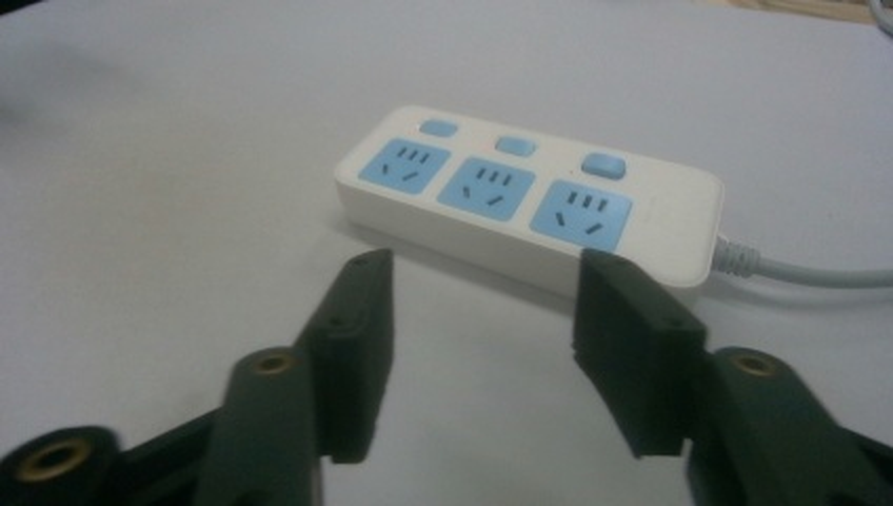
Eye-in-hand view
- What's the distance from my viewpoint to the power strip at column 506, row 195?
- 7.7 inches
- Please estimate the real-world length of the power strip at column 506, row 195, taking its longest visible dimension.
- 6.4 inches
